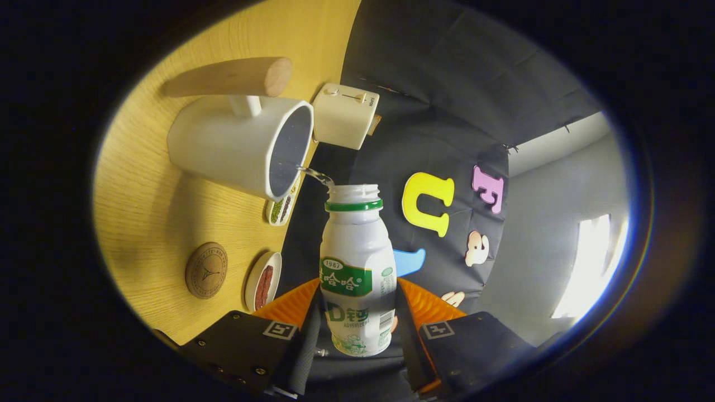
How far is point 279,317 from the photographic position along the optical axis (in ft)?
0.25

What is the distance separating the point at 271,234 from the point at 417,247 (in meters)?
0.68

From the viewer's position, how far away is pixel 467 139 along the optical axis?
1.05 m

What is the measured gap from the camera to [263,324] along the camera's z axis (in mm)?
62

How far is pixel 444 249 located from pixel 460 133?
89.2 centimetres

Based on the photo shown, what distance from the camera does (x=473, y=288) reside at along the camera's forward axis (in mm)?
914

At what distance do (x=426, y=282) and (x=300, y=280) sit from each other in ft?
2.05

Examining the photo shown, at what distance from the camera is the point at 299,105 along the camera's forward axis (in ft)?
0.32

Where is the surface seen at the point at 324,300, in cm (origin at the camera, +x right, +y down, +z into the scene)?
(-2.7, 7.7, 11.5)

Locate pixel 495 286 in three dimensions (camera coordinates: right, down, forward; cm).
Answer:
(112.3, 75.0, 109.6)

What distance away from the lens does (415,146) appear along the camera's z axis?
0.94 m

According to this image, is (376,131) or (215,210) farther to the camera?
(376,131)

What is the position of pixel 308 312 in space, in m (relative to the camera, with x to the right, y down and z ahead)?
(-0.032, 0.070, 0.088)

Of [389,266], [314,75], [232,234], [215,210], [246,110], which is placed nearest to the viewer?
[246,110]

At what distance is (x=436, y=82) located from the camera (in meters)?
0.78

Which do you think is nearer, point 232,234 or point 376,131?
point 232,234

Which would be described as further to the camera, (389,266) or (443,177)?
(443,177)

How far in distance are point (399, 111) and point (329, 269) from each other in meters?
1.12

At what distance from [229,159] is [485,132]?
1562mm

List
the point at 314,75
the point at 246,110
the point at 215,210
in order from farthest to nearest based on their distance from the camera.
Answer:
the point at 314,75 → the point at 215,210 → the point at 246,110

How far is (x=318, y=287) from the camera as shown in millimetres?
123

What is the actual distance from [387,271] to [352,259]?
1.04 inches

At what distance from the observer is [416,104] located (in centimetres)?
96.9
